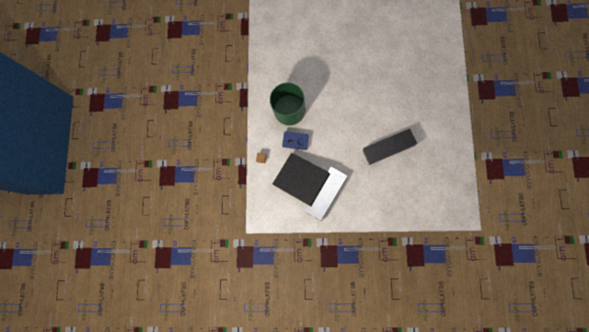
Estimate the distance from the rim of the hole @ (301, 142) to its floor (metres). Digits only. 0.007
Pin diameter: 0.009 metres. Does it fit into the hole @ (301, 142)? yes
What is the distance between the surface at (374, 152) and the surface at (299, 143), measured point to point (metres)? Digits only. 0.186
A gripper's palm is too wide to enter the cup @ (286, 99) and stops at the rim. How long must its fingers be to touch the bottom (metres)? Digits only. 0.078
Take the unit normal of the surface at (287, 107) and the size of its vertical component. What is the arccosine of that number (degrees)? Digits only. 0
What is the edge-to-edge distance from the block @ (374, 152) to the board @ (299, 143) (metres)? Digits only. 0.138
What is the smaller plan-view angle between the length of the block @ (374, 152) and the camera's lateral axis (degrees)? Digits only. 22
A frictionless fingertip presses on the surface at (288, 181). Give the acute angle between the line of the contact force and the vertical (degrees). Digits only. 13
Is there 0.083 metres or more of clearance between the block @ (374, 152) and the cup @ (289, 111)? yes
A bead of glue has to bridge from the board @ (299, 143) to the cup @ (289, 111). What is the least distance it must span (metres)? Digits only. 0.020
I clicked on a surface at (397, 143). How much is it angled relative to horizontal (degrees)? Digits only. 0
